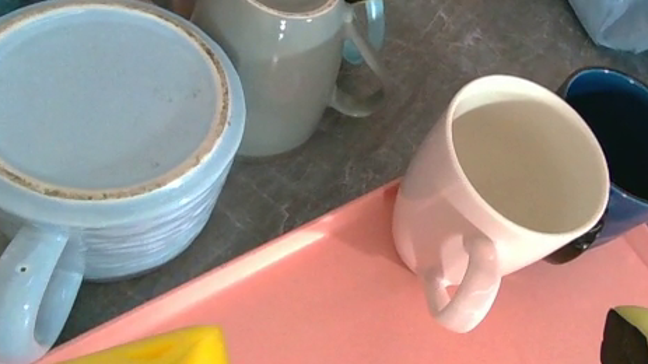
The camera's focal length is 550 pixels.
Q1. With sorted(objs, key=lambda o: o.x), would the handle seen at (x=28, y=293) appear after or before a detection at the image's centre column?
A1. before

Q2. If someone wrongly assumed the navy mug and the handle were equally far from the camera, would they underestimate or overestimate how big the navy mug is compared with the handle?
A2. underestimate

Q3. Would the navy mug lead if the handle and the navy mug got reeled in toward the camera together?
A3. no

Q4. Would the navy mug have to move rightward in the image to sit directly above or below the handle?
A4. no

